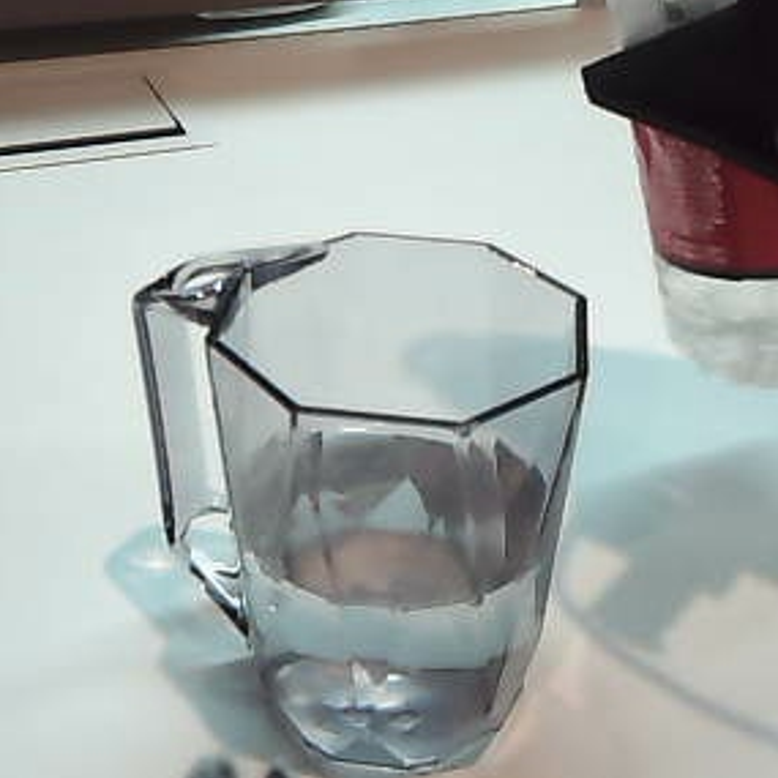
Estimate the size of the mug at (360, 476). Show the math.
Real size ≈ 12.2 cm
Edges: (360, 233), (360, 768)
Size in the image = 768 - 233 = 535 px
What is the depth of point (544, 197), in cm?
55.8
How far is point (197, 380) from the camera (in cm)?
30.7
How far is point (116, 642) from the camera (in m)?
0.318
